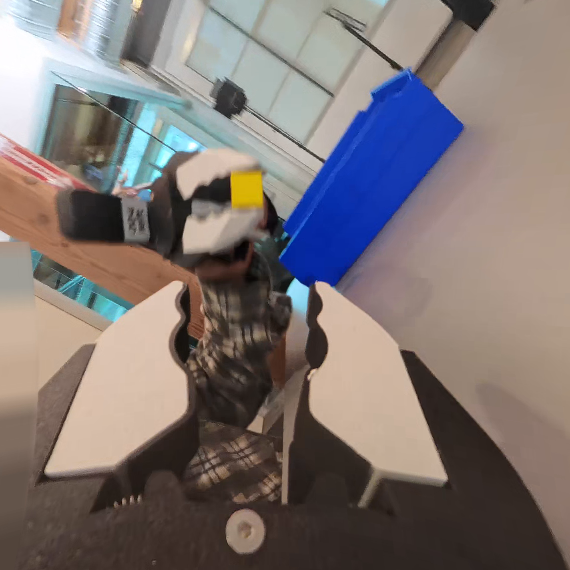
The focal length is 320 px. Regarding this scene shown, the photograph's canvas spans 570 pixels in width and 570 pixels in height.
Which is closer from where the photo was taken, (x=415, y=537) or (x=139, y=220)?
(x=415, y=537)

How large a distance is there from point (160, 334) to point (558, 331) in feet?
0.69

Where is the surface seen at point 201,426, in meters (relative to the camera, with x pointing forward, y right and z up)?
(0.398, -0.110, -0.185)

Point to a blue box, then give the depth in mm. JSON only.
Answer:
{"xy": [367, 194], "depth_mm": 470}

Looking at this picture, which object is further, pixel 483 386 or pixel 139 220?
pixel 139 220

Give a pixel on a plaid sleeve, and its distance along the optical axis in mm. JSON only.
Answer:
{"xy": [234, 361], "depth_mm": 440}

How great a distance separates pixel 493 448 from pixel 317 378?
1.49 inches

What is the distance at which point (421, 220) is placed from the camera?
40.5 cm

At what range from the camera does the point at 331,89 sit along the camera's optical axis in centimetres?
471.3

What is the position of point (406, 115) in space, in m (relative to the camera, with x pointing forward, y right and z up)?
(0.430, 0.143, 0.204)

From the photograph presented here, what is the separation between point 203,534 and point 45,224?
95.8 centimetres

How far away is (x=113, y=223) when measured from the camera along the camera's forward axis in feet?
0.90

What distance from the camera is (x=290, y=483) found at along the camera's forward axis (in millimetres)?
322

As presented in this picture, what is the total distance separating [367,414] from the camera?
0.07 m

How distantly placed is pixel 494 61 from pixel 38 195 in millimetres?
914

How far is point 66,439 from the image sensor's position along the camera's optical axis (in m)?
0.06

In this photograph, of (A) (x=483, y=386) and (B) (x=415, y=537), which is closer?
(B) (x=415, y=537)

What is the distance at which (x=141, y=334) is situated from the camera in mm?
90

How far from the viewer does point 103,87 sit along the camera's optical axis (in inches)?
99.99
